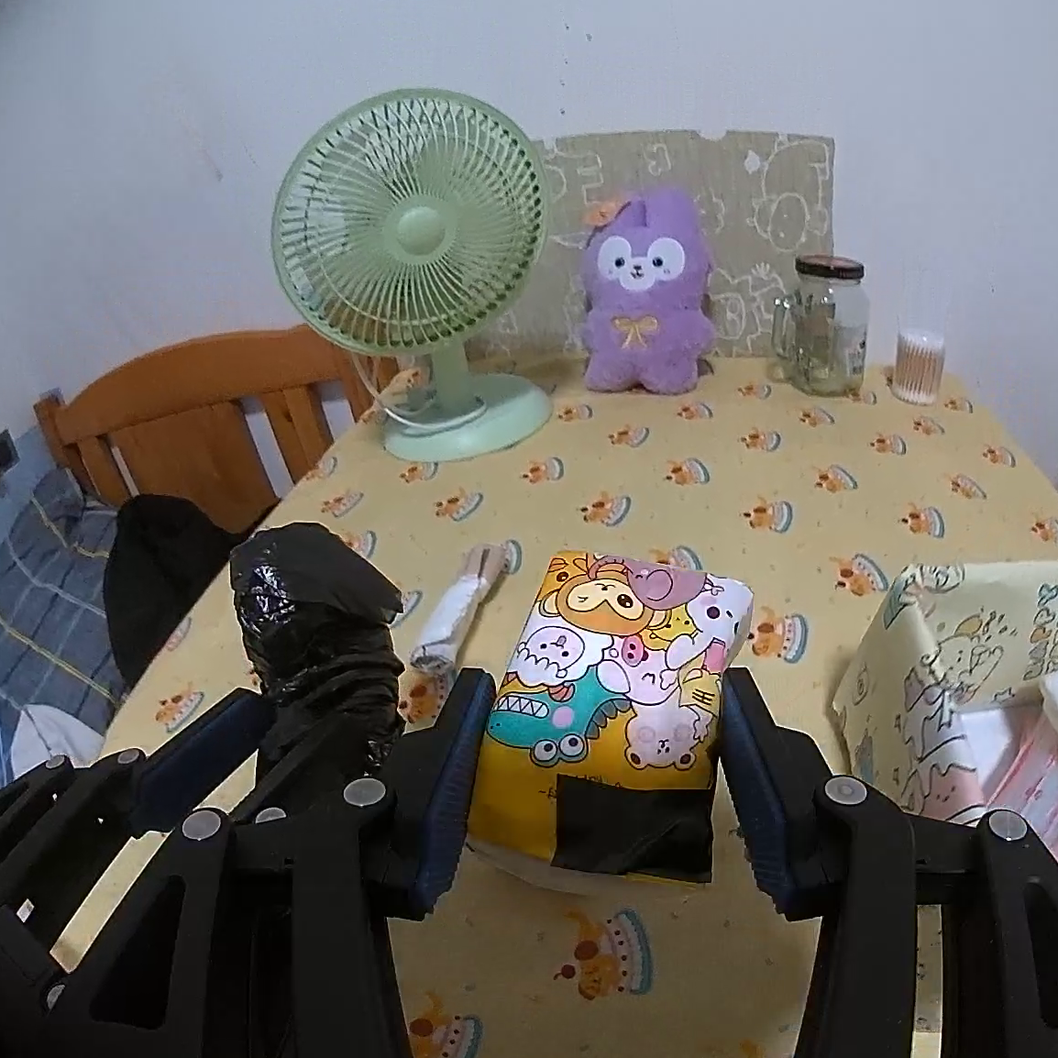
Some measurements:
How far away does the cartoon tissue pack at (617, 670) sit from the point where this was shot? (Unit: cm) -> 11.3 centimeters
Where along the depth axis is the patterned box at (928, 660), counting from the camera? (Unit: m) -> 0.151 meters
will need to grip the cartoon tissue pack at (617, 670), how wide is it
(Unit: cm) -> 4.5 centimeters
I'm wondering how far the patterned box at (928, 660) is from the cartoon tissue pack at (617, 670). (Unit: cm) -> 10.5 centimeters
